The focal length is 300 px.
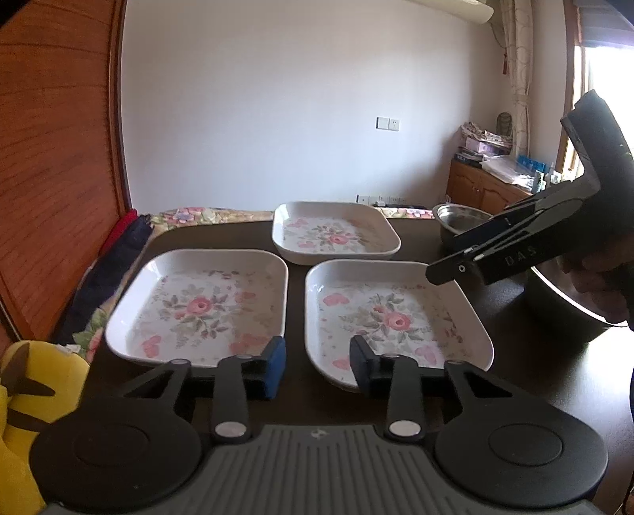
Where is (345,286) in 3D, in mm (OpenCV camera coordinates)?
(24, 11, 286)

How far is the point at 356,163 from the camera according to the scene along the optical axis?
201.1cm

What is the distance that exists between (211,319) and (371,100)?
6.639 feet

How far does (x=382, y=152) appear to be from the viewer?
198.7 cm

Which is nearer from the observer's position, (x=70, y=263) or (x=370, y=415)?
(x=370, y=415)

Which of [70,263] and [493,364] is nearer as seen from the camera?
[493,364]

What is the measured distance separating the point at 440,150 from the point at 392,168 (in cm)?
43.6

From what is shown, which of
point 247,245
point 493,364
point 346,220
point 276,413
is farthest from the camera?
point 346,220

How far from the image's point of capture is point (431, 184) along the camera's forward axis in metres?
2.164

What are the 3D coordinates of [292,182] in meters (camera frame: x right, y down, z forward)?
(-0.199, -0.658, 2.023)

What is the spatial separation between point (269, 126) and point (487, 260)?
1.945 m

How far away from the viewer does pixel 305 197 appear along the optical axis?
210.3 cm

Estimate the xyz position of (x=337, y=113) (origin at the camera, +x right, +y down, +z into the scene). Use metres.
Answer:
(0.114, -1.099, 1.798)

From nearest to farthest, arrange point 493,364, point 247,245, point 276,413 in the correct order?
point 276,413 < point 493,364 < point 247,245

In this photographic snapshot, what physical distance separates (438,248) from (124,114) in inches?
86.80

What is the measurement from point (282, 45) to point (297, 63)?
172 mm

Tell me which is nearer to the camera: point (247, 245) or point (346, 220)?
point (247, 245)

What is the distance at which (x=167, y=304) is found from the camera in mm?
251

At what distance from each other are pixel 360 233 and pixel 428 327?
0.180m

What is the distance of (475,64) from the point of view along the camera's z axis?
1.628 m

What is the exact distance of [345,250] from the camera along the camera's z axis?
34.5 centimetres

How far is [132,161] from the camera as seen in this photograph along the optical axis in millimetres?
1705

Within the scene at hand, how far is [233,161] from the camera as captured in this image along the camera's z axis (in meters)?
1.872
